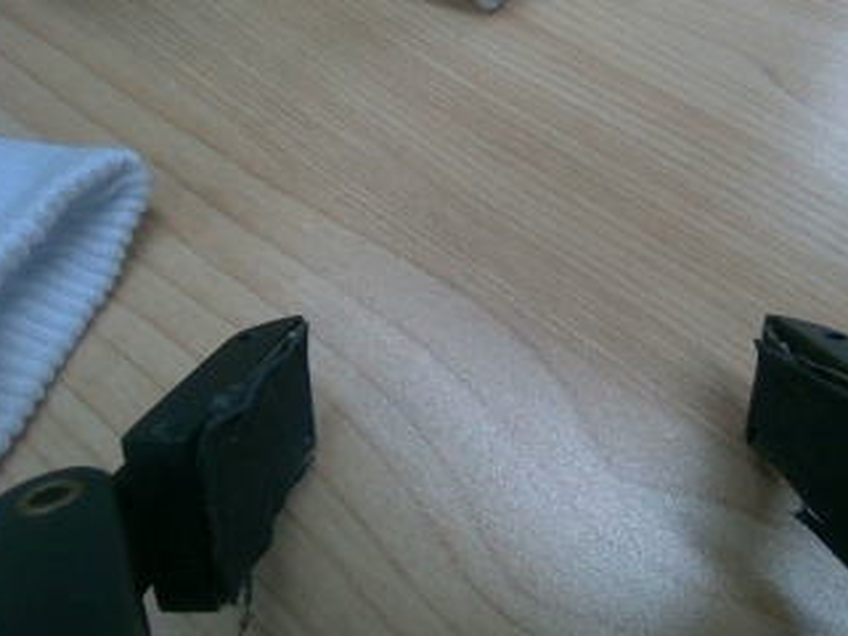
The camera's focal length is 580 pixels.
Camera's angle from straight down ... 28°
